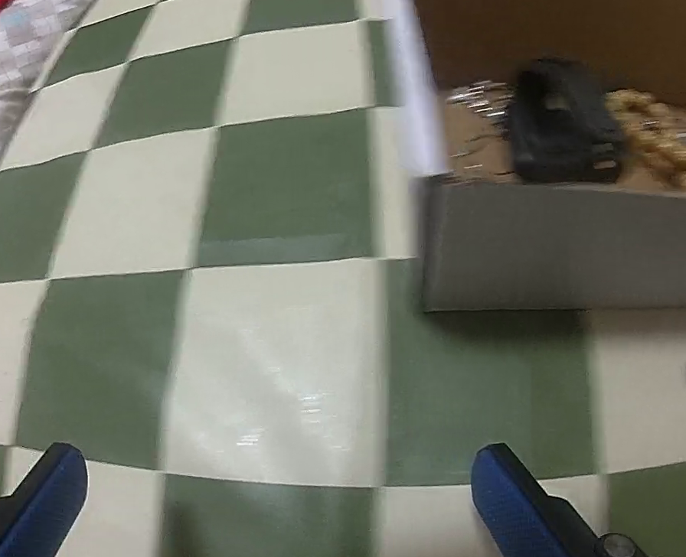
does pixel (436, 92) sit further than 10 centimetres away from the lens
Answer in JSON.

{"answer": true}

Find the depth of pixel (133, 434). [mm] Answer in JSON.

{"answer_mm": 152}

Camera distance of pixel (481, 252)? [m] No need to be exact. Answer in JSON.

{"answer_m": 0.12}

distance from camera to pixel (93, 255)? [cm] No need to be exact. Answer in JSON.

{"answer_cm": 19}

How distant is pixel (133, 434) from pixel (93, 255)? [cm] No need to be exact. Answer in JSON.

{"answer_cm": 9}

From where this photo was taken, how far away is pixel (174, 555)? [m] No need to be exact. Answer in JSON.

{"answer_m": 0.13}

